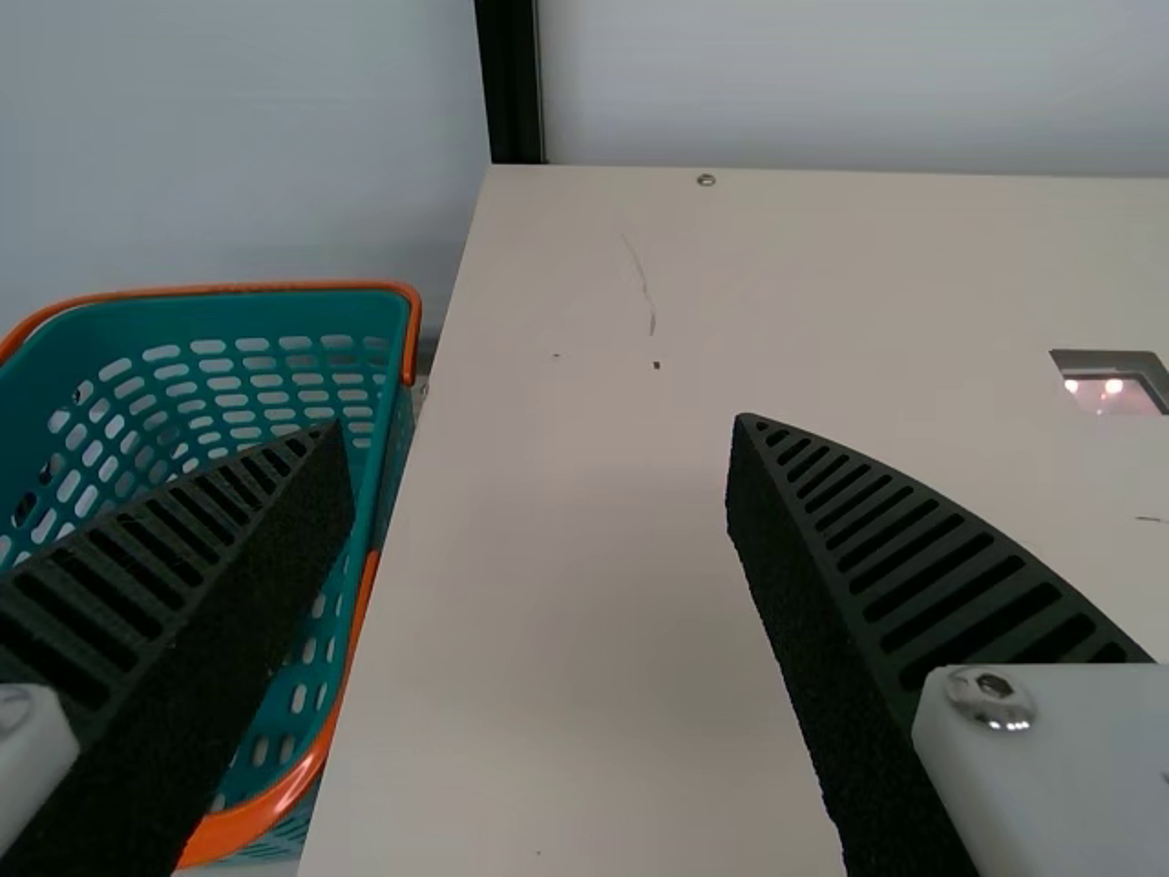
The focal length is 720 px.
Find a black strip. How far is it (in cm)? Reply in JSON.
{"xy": [508, 35], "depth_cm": 48.8}
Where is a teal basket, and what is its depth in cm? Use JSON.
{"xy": [139, 388], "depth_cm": 55.5}
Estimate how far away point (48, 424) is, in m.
0.475
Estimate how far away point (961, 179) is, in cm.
54.8
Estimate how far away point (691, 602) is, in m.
0.314
